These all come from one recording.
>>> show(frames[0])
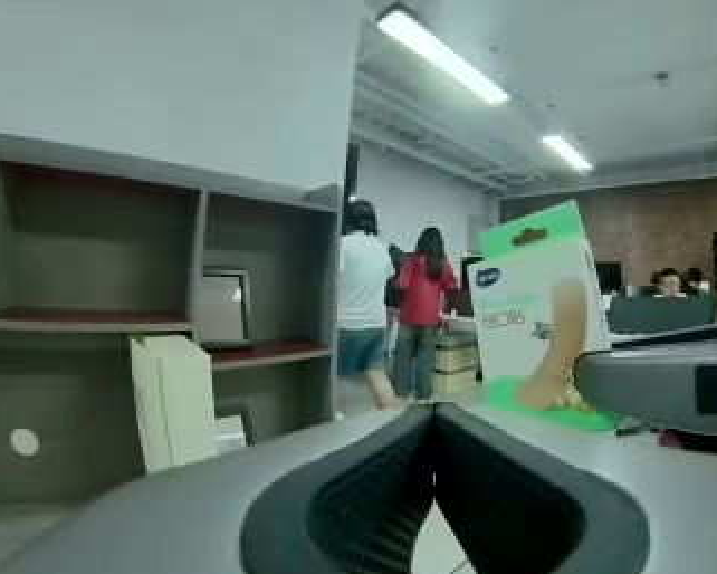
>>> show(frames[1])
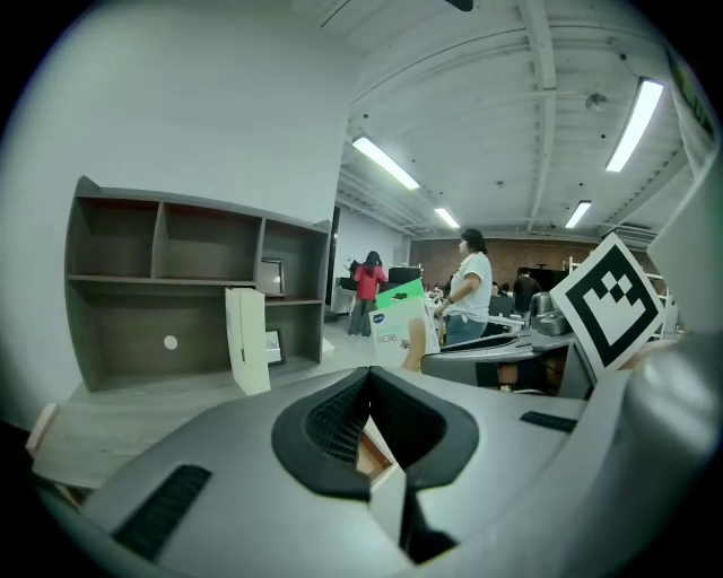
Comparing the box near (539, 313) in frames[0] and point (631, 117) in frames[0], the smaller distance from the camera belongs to the box near (539, 313) in frames[0].
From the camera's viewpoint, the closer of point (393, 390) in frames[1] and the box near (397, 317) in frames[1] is point (393, 390) in frames[1].
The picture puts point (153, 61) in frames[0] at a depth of 1.7 feet.
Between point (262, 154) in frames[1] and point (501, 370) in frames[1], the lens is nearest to point (501, 370) in frames[1].
